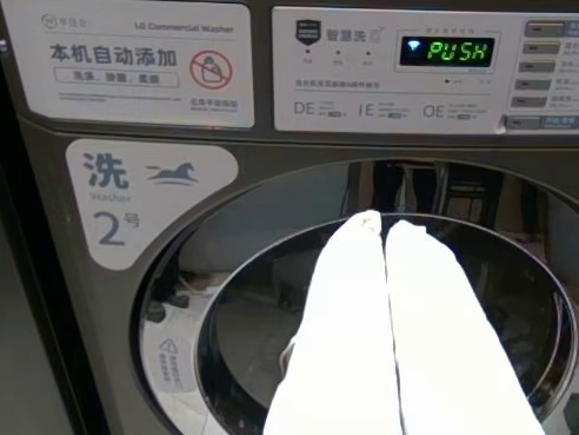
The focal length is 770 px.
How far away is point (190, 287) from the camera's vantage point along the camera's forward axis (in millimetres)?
776

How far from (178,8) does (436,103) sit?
20.9cm

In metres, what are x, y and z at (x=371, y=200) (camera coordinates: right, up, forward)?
(0.073, 0.014, 0.698)

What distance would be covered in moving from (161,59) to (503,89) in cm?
26.4

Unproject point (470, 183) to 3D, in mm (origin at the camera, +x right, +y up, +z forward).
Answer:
(158, 29, 683)

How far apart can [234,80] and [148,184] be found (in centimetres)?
13.1

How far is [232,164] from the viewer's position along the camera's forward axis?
0.671 meters

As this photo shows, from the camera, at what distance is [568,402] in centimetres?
87.0

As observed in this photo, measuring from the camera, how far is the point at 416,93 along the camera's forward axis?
2.034 ft

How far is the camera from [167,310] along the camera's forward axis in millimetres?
798

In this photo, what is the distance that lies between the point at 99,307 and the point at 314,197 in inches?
10.43

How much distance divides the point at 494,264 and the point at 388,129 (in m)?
0.200

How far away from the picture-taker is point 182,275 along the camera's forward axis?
30.19 inches

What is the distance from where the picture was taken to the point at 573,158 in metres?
0.659

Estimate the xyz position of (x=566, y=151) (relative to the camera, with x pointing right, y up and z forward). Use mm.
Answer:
(232, 54, 652)

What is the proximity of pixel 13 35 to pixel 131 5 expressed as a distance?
4.00 inches

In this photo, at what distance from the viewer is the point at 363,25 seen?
0.586 m

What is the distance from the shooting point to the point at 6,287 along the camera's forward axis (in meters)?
0.821
